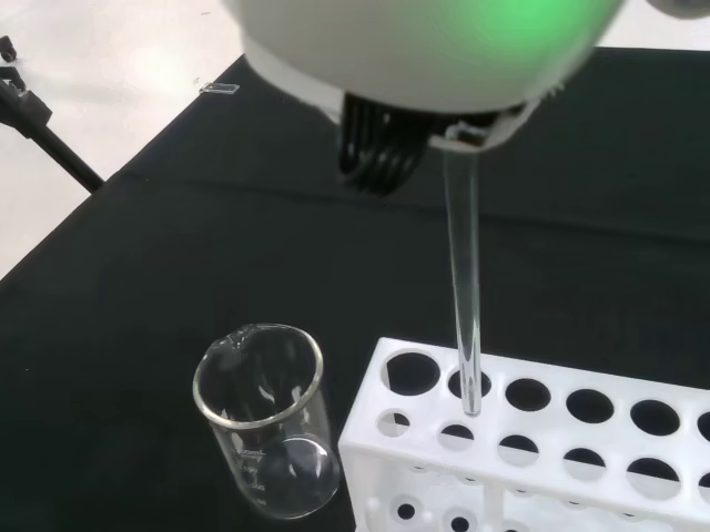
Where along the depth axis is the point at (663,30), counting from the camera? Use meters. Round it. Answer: 1.82 meters
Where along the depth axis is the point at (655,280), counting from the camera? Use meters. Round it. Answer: 0.50 meters
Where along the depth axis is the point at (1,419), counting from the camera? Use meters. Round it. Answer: 0.47 meters
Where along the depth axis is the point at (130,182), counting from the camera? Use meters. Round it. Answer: 0.69 meters
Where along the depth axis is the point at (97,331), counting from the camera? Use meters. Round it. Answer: 0.53 meters
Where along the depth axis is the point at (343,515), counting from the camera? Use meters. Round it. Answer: 0.39 meters
